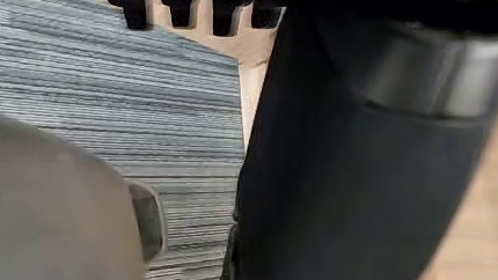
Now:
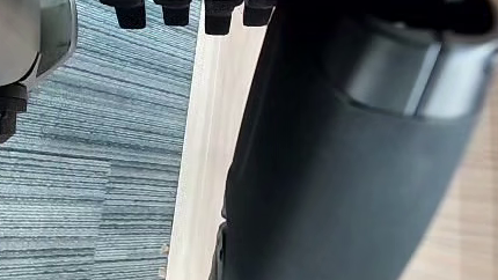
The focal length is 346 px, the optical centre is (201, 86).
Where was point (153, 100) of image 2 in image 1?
[213, 191]
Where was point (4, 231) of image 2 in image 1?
out of view
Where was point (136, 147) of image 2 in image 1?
[206, 247]
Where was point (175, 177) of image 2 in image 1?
hidden
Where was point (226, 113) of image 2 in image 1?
hidden
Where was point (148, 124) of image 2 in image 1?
[214, 218]
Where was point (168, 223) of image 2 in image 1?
out of view
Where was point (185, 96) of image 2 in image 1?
hidden
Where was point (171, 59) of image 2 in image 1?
[223, 144]
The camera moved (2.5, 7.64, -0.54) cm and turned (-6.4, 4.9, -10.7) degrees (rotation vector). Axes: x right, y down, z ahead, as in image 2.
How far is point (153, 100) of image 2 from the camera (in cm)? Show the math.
Same point in image 1: (213, 191)
Lens distortion: small
Without the rotation = (213, 191) rotated by (6.4, -4.9, 10.7) degrees = (168, 148)
Disparity in y = 148 - 100 = 48 px
Pixels from centre = 148 - 86 = 62 px
Depth = (focal length * move down - pixels from centre * move ahead) / disparity = (346 * 7.64 - 62 * (-0.54)) / 48 = (2643.44 - (-33.48)) / 48 = 2676.92 / 48 = 55.8 cm
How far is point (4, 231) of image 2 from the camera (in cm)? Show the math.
Same point in image 1: out of view, so can't triangulate
Estimated depth: about 42.0 cm
